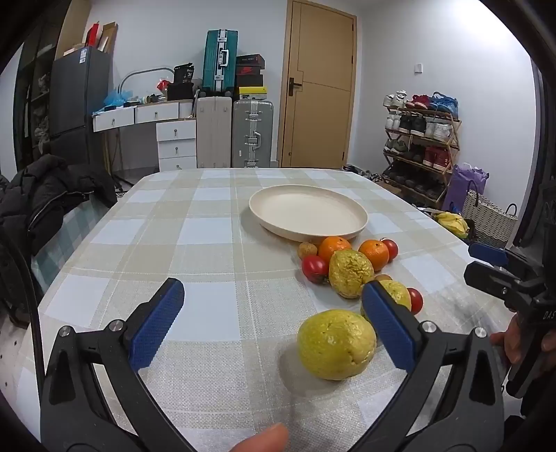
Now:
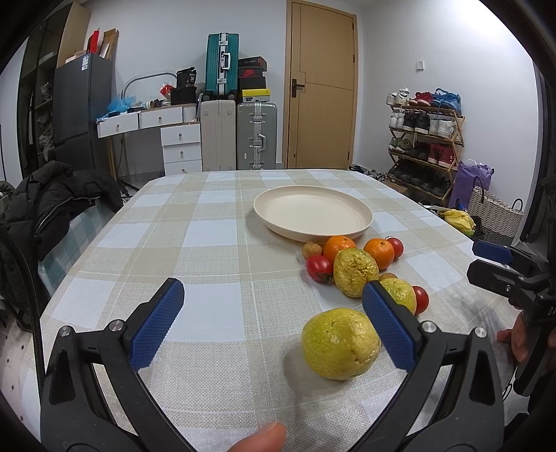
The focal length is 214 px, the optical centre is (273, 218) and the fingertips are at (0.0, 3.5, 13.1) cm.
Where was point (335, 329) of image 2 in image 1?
[332, 330]
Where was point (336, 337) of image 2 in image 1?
[333, 338]
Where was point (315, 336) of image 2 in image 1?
[312, 337]
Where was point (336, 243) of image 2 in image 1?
[331, 243]
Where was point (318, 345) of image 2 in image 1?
[315, 346]
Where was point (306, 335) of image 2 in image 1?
[303, 336]
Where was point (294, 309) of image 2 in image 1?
[290, 310]
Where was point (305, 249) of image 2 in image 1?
[301, 249]
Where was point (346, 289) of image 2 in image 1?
[341, 290]
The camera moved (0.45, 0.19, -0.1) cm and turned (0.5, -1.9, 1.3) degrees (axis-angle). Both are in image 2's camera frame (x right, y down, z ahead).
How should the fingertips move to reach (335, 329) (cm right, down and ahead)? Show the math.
Same point in image 1: (332, 330)
Lens distortion: too large to triangulate
Depth by eye ≈ 14.0 cm
Right of the camera ≈ 4.7 cm
Down from the camera ≈ 8.4 cm
From the fingertips = (right, down, depth) − fingertips = (4.7, 8.4, 14.0) − (0.0, 3.5, 13.1) = (4.7, 4.9, 0.9) cm
Would the fingertips close on that exact spot? no
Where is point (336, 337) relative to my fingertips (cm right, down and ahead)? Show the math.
Same point in image 1: (333, 338)
Lens distortion: too large to triangulate
Depth by eye ≈ 13.6 cm
Right of the camera ≈ 4.7 cm
Down from the camera ≈ 8.8 cm
From the fingertips = (right, down, depth) − fingertips = (4.7, 8.8, 13.6) − (0.0, 3.5, 13.1) = (4.7, 5.3, 0.5) cm
Would the fingertips close on that exact spot? no
